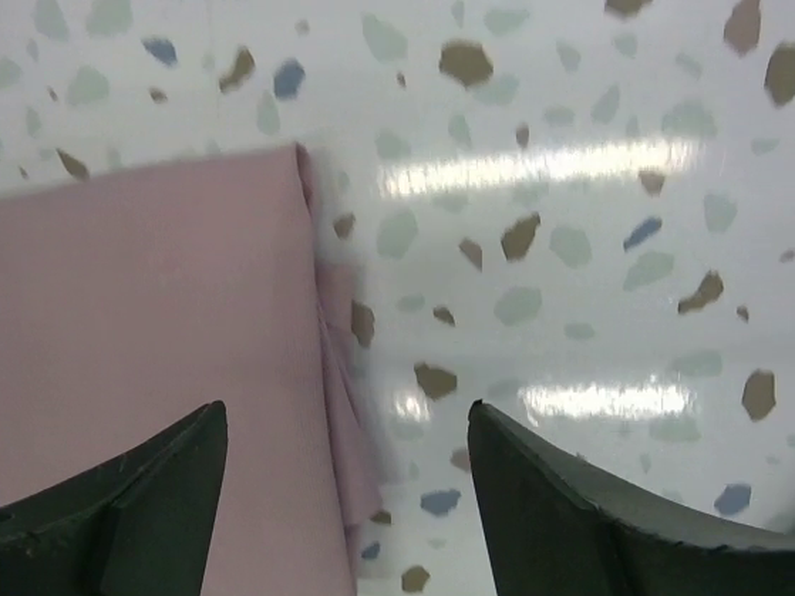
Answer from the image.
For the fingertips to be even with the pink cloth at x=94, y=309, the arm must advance 9.9 cm.
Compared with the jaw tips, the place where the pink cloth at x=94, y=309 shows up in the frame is higher.
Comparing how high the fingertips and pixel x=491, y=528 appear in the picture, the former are higher.
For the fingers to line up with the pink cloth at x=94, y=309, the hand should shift 11.9 cm to the left.
